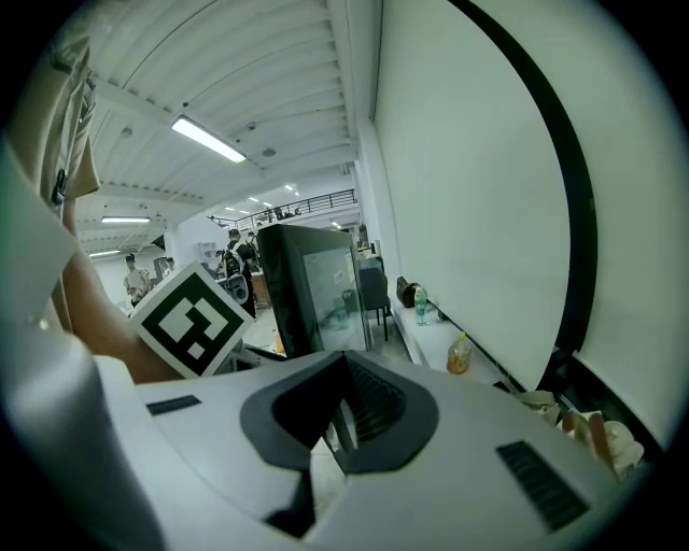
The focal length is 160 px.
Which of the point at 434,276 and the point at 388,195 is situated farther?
the point at 388,195

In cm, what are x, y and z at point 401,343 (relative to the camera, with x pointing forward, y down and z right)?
(149.3, 73.5, 56.6)

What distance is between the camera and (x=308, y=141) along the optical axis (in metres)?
2.318

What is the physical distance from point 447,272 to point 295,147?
10.081 ft

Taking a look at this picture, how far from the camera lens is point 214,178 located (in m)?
2.470

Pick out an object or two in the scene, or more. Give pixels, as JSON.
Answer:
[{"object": "fridge", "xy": [312, 291]}]

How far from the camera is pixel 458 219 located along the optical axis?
2.180 feet

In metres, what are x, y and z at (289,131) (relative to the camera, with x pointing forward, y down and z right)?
(1.949, -2.099, -0.836)

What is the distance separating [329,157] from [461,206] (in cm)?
294.2

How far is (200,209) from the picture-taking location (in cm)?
317.0

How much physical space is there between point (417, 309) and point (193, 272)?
114.8cm

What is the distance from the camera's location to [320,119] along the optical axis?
6.033 feet

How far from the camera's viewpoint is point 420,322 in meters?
1.046

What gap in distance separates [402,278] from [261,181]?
328.7cm

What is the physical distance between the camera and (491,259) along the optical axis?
485mm

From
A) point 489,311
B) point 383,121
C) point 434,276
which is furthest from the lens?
point 383,121

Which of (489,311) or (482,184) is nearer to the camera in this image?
(482,184)

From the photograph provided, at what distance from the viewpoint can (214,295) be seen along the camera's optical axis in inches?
3.88
